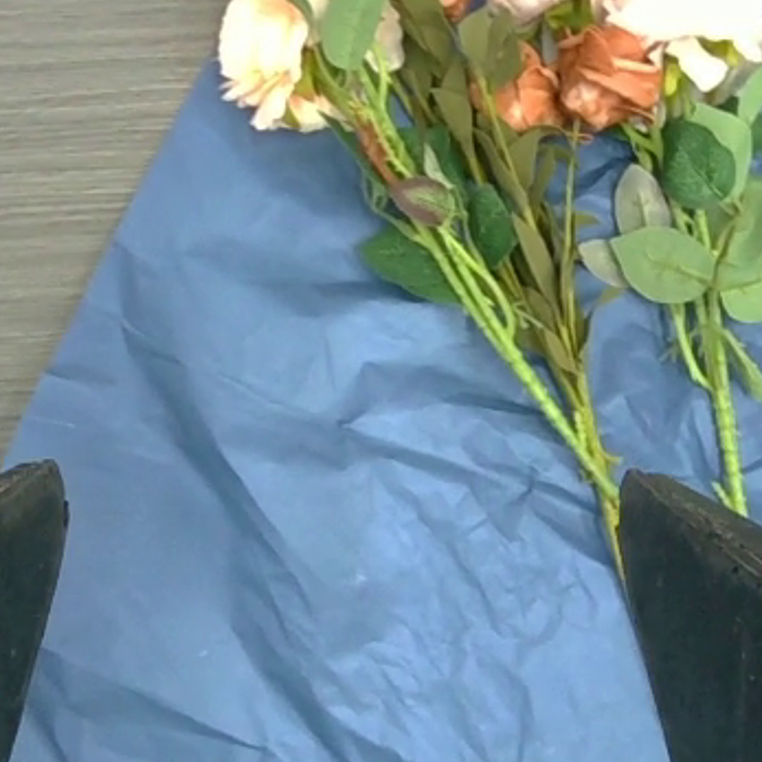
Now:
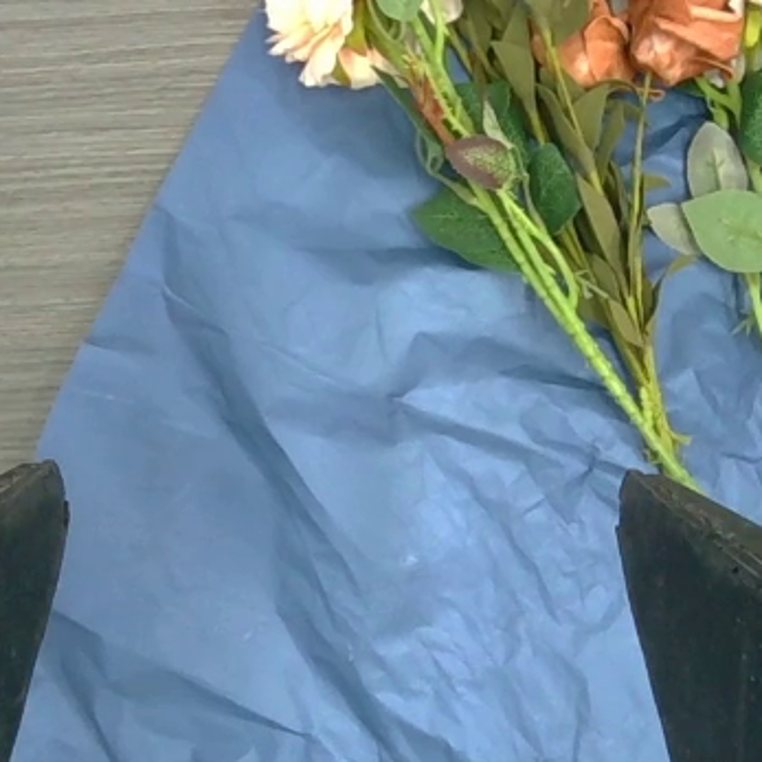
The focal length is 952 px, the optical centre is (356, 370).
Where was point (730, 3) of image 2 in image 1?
[649, 56]
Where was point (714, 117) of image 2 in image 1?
[639, 160]
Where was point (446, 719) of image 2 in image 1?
[396, 731]
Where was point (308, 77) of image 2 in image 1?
[259, 122]
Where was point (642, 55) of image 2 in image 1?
[571, 103]
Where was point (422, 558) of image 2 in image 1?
[371, 577]
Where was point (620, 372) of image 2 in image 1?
[555, 397]
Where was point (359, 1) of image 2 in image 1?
[307, 51]
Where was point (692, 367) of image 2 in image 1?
[623, 392]
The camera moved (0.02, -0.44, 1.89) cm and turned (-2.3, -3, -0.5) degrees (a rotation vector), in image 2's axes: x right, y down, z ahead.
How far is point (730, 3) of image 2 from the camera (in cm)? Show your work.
In image 1: (649, 56)
Lens distortion: small
Corrected for the turn = (649, 56) rotated by (2.3, 3, 0.5) degrees = (712, 10)
Disparity in x = 712 - 730 = -18 px
Pixels from centre = 712 - 356 = 356 px
Depth = (focal length * move right - pixels from centre * move ahead) / disparity = (952 * 0.02 - 356 * 1.89) / (-18) = (19.04 - 672.84) / (-18) = -653.8 / (-18) = 36.3 cm
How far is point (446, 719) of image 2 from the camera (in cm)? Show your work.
In image 1: (396, 731)
Lens distortion: small
Corrected for the turn = (396, 731) rotated by (2.3, 3, 0.5) degrees = (442, 690)
Disparity in y = 690 - 719 = -29 px
Pixels from centre = 690 - 370 = 320 px
Depth = (focal length * move down - pixels from centre * move ahead) / disparity = (952 * (-0.44) - 320 * 1.89) / (-29) = (-418.88 - 604.8) / (-29) = -1023.68 / (-29) = 35.3 cm
